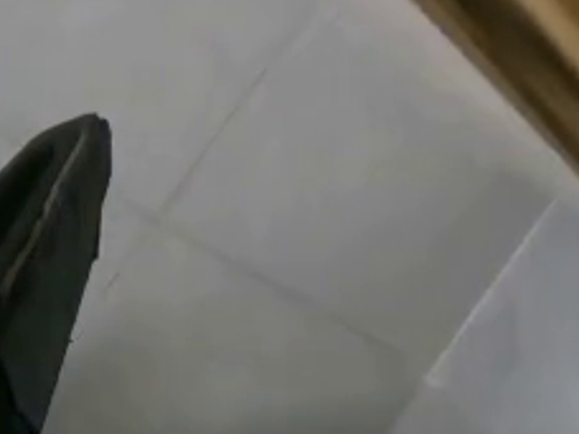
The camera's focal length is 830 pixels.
> What's the camera depth reading for the surface at (425, 239)? Round it. Spell it out.
Seventy-four centimetres.
> From the camera, how far is the surface at (293, 318)? Round it. Spell it out.
Seventy-two centimetres.
> The surface at (323, 356) is how far from the camera? Round it. Spell it out.
Seventy-six centimetres.
> Say the depth of the surface at (349, 211). Round it. Spell it out.
Sixty-eight centimetres.
